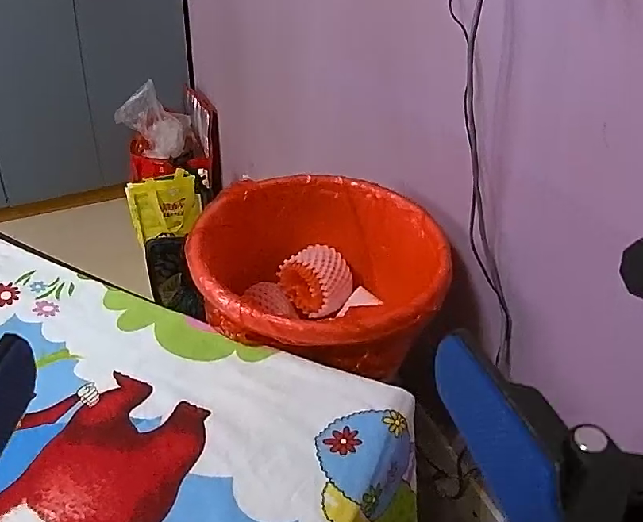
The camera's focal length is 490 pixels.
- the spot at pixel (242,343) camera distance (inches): 16
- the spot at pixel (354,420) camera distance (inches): 14
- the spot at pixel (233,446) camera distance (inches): 13
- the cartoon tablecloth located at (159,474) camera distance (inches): 12
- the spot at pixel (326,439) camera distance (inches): 13
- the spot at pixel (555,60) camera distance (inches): 14
